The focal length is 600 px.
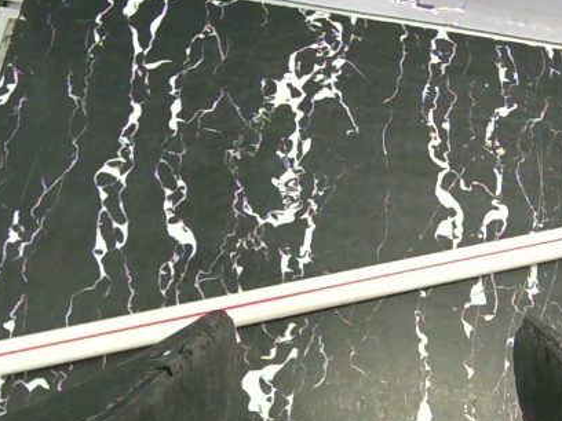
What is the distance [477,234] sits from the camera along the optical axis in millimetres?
481

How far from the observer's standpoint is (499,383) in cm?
43.5

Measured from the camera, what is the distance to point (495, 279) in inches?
18.33

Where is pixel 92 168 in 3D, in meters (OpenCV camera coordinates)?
(-0.149, -0.033, 0.520)

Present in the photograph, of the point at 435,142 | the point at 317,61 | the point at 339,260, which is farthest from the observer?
the point at 317,61

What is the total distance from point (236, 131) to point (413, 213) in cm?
16.7

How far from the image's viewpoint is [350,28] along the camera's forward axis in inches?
22.06

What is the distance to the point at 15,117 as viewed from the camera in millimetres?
540

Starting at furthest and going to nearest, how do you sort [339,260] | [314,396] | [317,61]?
[317,61], [339,260], [314,396]

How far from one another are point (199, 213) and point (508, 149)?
0.892ft

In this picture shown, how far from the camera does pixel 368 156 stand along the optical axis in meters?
0.512

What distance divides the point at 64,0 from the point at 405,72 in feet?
1.021

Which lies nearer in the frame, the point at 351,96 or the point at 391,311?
the point at 391,311

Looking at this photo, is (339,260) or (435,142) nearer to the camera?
(339,260)

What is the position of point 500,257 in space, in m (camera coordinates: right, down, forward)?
(0.175, 0.037, 0.454)

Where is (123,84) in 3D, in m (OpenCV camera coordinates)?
(-0.131, -0.106, 0.547)

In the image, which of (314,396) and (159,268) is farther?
(159,268)

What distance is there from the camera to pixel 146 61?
55.5 cm

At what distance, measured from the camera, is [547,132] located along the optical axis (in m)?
0.513

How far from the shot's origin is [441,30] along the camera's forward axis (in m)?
0.556

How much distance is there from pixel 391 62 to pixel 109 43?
24.9cm

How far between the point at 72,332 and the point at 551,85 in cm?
45.6

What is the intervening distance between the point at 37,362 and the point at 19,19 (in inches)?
12.11
